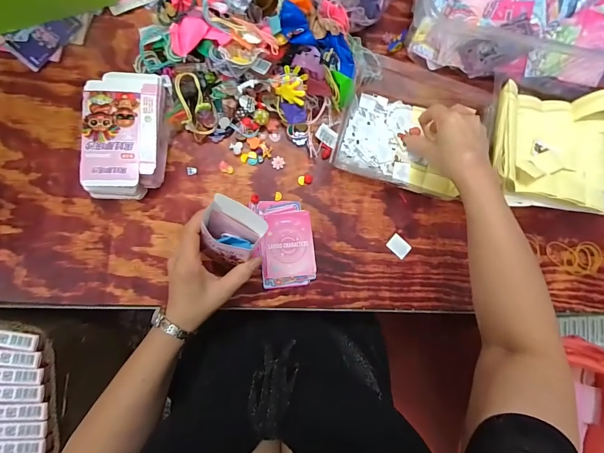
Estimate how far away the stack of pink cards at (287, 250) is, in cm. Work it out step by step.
Edge pixels: (277, 201), (292, 287)
Actual size: about 12.2 cm
Size in pixels = sqrt((292 - 277)^2 + (287 - 201)^2) = 87 px
Focal length: about 340 px
Depth = focal length * actual size / size in pixels = 340 * 12.2 / 87 = 47.7 cm
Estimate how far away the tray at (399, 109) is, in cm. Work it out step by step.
Edge pixels: (358, 61), (490, 102)
Actual size: about 19.9 cm
Size in pixels = sqrt((490 - 358)^2 + (102 - 61)^2) = 138 px
Depth = focal length * actual size / size in pixels = 340 * 19.9 / 138 = 49.0 cm
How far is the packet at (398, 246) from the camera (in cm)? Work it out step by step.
Edge pixels: (390, 238), (407, 254)
Actual size: about 3.5 cm
Size in pixels = sqrt((407 - 390)^2 + (254 - 238)^2) = 23 px
Depth = focal length * actual size / size in pixels = 340 * 3.5 / 23 = 51.7 cm
